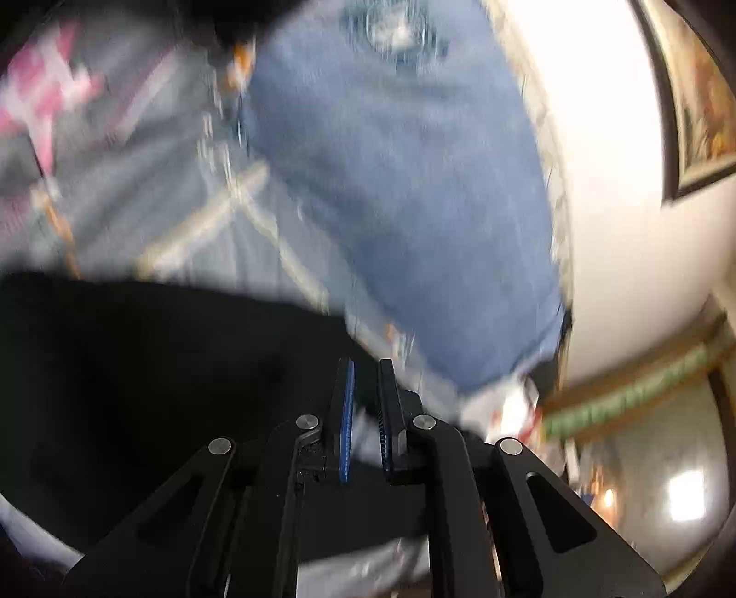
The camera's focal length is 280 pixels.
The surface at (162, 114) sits 13.9 cm from the camera.
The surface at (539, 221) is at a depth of 51.4 cm.
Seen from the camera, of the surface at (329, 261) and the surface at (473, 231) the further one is the surface at (473, 231).
